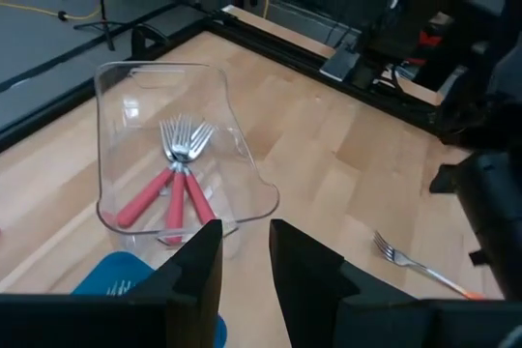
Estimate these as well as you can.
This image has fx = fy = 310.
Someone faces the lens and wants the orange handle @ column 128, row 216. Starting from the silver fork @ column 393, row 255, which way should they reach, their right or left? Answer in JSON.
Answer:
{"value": "right"}
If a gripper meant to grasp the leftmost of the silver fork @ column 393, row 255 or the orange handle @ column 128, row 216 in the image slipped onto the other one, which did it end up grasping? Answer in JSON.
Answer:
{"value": "the silver fork"}
